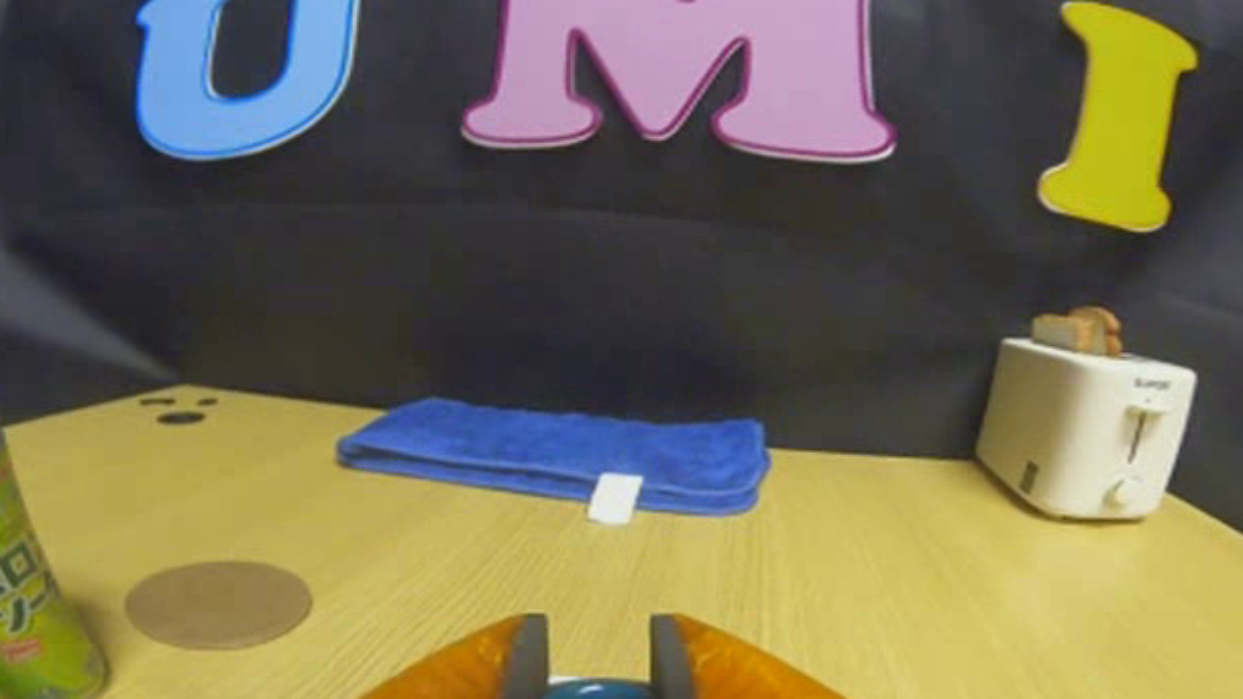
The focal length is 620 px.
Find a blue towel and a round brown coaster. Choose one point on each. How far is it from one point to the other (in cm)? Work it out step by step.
Blue towel: at (435, 441), depth ≈ 49.4 cm
Round brown coaster: at (217, 604), depth ≈ 24.7 cm
Offset in the image plane ≈ 10.0 cm
Depth offset = 49.4 - 24.7 = 24.7 cm
Straight-line distance = √(offset in the image plane² + depth offset²) = √(10.0² + 24.7²) = 26.6 cm
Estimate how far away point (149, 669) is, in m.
0.185
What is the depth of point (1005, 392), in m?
0.485
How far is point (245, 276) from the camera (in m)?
0.573
